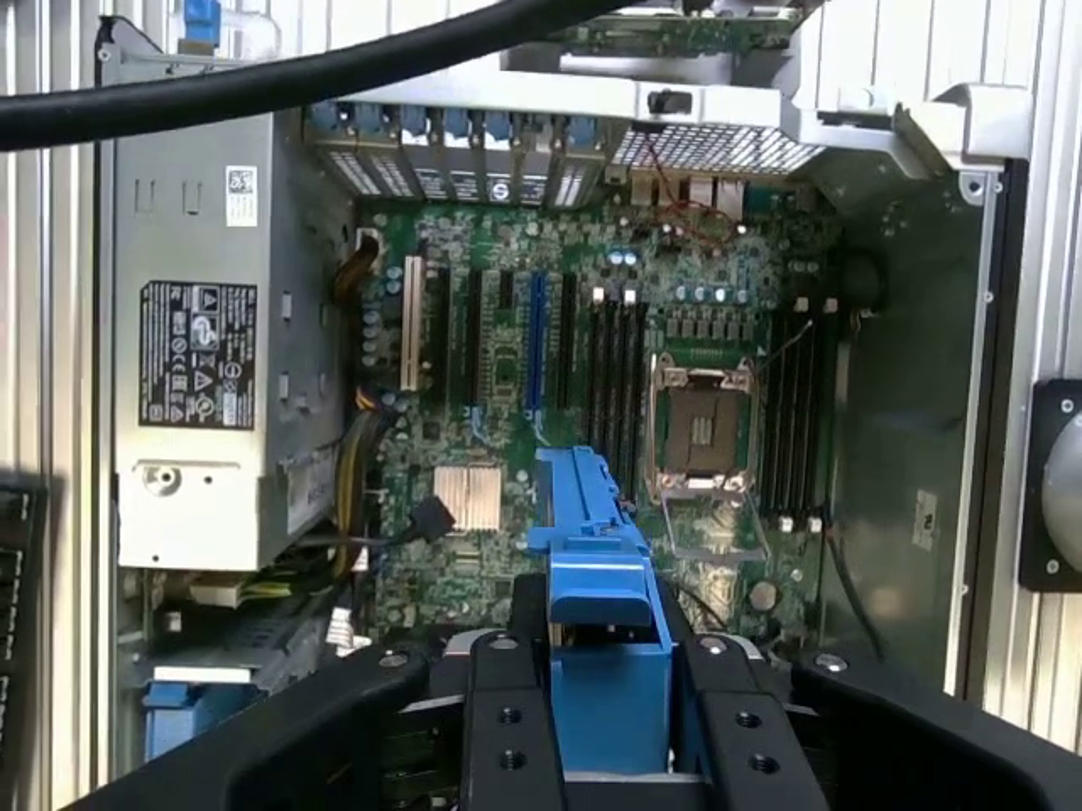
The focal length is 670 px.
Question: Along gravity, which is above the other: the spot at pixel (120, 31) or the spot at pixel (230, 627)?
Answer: The spot at pixel (120, 31)

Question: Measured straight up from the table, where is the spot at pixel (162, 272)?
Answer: Approximately 17.0 cm

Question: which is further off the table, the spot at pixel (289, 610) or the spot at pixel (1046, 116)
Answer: The spot at pixel (289, 610)

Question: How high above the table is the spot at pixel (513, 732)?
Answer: Approximately 39.2 cm

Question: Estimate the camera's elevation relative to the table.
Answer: Approximately 47.1 cm

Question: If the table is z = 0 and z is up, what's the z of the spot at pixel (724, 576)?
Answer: Approximately 2.2 cm

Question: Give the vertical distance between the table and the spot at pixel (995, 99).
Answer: Approximately 16.9 cm

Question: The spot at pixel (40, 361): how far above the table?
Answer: Approximately 0.0 cm

